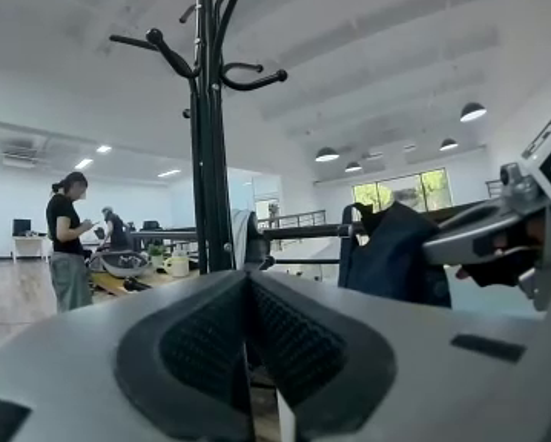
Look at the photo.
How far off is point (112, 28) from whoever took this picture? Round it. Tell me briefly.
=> Approximately 5 ft.
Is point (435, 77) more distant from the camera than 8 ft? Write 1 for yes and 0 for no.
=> 1
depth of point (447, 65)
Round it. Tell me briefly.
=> Approximately 11 ft.
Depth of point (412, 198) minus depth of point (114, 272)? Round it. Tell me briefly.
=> 15 ft, approximately.
